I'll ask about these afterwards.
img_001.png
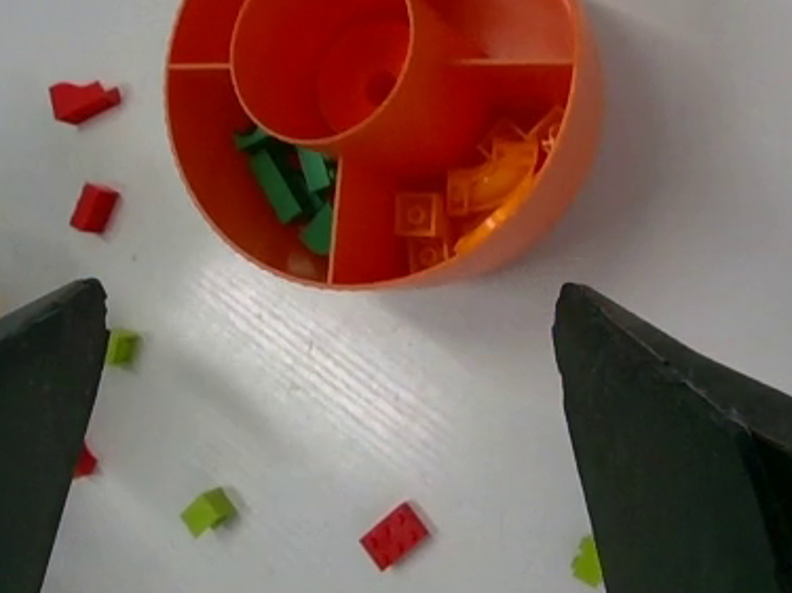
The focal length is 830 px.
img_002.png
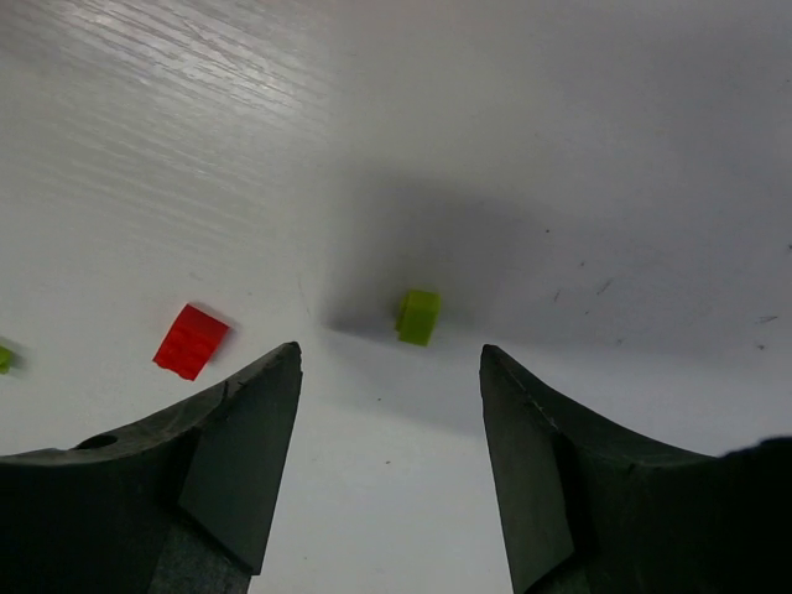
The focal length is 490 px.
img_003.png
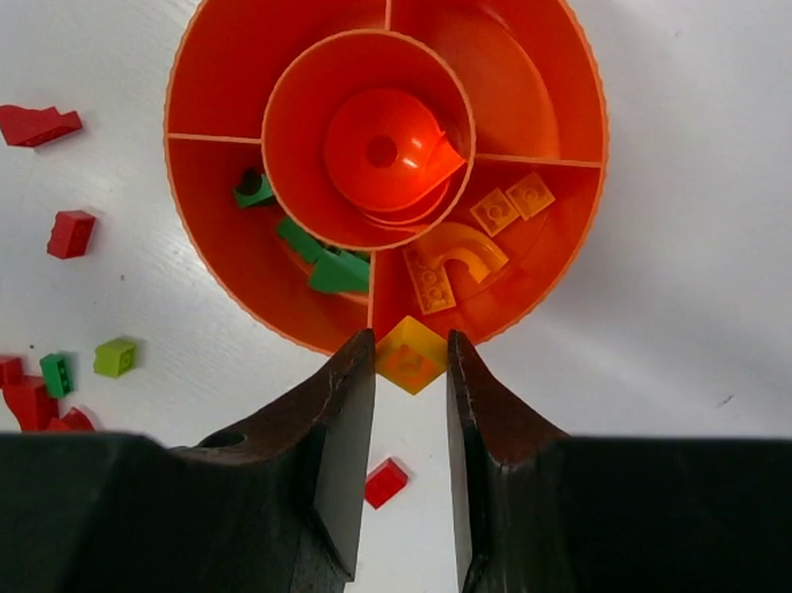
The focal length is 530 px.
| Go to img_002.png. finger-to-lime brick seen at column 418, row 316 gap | 15mm |
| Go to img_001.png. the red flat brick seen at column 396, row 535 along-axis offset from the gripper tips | 30mm |
